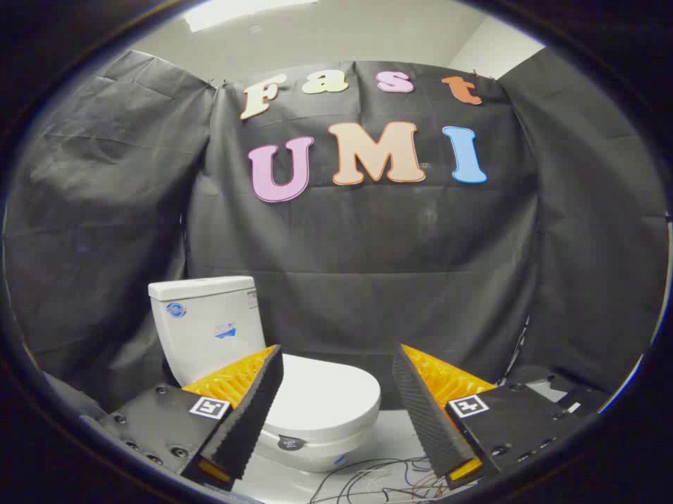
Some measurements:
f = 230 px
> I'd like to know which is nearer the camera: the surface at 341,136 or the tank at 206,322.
the tank at 206,322
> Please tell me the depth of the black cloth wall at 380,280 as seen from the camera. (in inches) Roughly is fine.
32 in
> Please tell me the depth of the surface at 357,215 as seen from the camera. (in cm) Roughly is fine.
82 cm
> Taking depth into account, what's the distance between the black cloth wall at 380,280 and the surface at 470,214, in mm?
450 mm
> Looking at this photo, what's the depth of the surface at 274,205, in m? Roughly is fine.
0.86 m
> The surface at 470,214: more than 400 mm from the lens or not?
yep
